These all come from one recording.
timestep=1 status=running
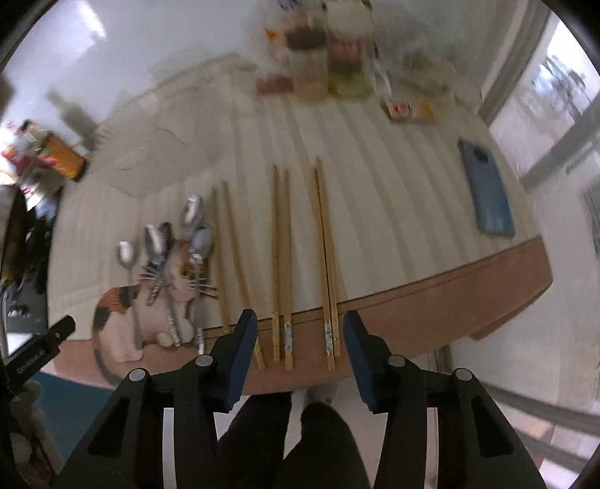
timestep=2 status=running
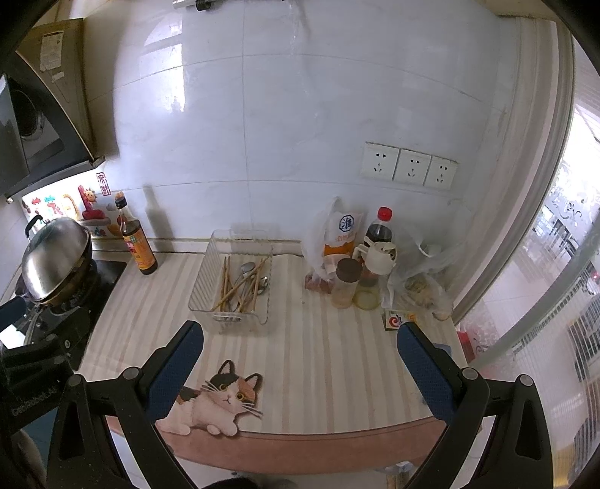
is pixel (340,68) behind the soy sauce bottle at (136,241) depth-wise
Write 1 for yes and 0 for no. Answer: 0
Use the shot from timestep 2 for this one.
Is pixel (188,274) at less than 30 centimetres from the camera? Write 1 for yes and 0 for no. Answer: 0
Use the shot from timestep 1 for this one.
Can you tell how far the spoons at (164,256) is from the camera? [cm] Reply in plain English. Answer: Measured from the camera, the spoons at (164,256) is 24.0 centimetres away.
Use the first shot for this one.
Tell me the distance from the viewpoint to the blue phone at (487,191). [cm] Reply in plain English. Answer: From the lens, the blue phone at (487,191) is about 22.7 centimetres away.
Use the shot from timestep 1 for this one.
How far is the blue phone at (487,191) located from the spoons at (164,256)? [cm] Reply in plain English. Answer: Measured point to point, the blue phone at (487,191) and the spoons at (164,256) are 40.9 centimetres apart.
